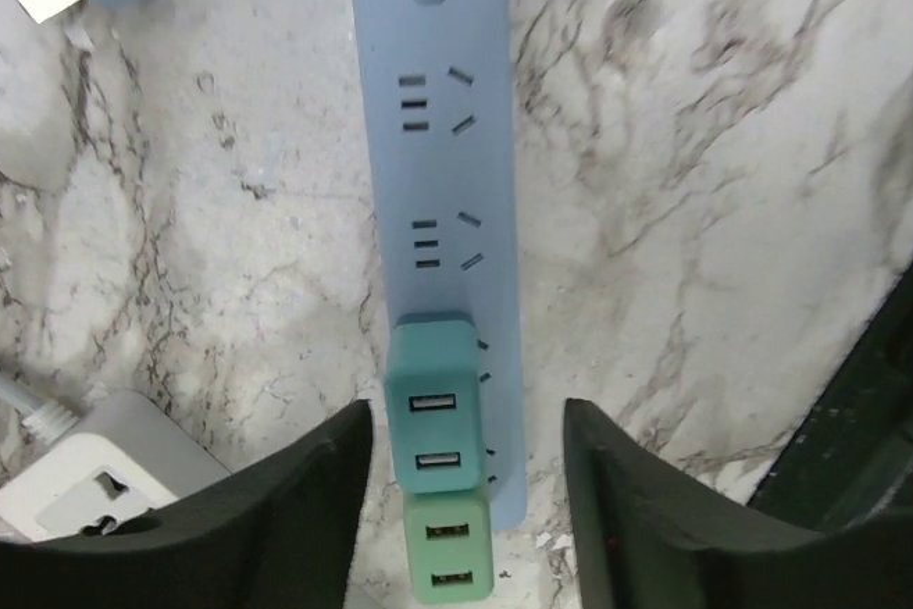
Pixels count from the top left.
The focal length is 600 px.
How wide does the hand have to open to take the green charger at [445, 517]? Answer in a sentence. The green charger at [445, 517] has a width of 24 millimetres.
